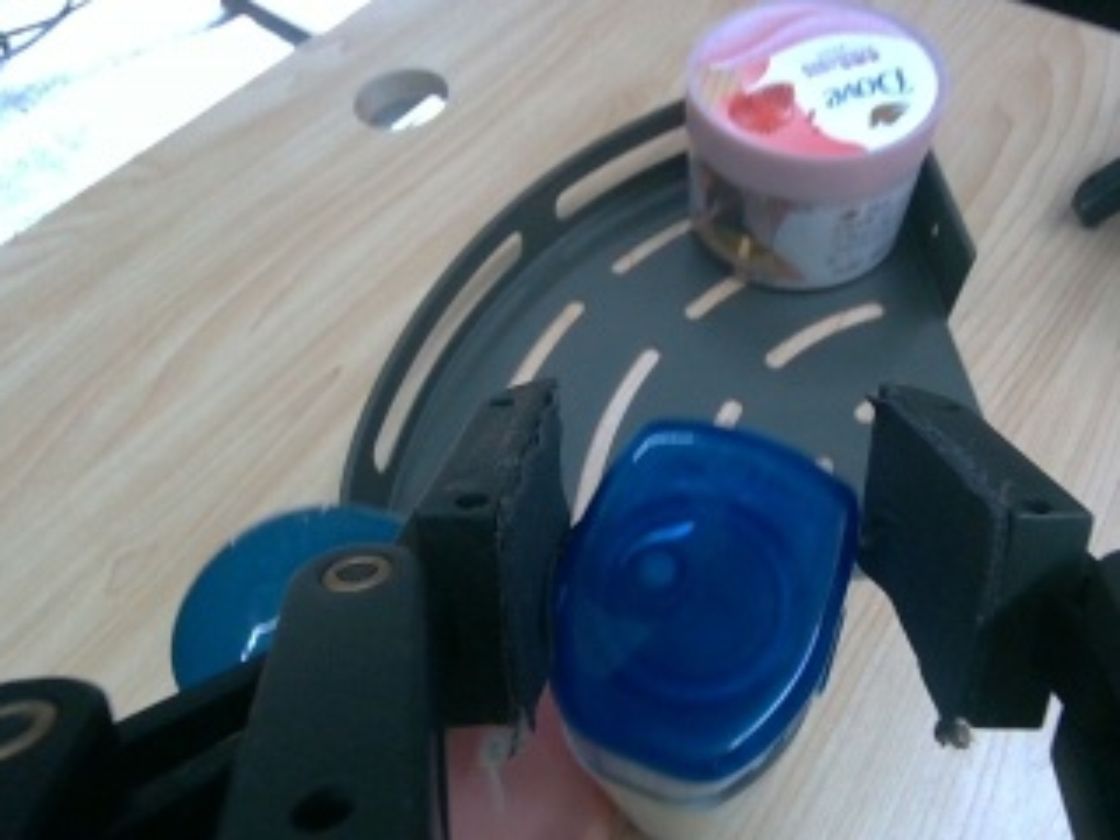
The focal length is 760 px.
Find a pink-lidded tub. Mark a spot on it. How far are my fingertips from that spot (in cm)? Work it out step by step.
Where the fingertips would meet: at (712, 471), depth ≈ 11.4 cm
Pink-lidded tub: at (813, 75), depth ≈ 27.9 cm
Forward = object depth - fingertip depth = 27.9 - 11.4 = 16.5 cm
Right of the fingertips ≈ 5.2 cm
Down from the fingertips ≈ -13.5 cm
Total distance = √(forward² + right² + down²) = √(16.5² + 5.2² + (-13.5)²) = 21.9 cm
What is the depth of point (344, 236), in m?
0.348
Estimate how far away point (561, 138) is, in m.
0.377
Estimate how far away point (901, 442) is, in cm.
9.7
